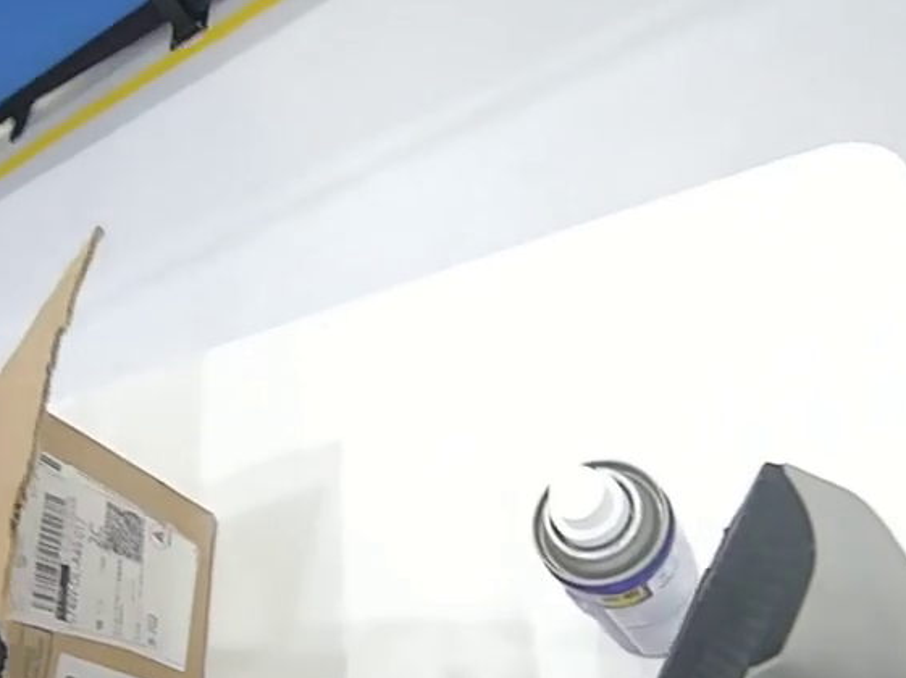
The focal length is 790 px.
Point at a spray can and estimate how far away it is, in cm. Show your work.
Location: (609, 536)
Edge pixels: (574, 601), (671, 504)
Size in pixels = sqrt((671 - 574)**2 + (601 - 504)**2) = 137 px
Physical size ~ 4.4 cm
Depth = focal length * physical size / size in pixels = 790 * 4.4 / 137 = 25.4 cm
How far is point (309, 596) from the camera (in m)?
0.413
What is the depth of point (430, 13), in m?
1.641
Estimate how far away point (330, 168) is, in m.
1.590
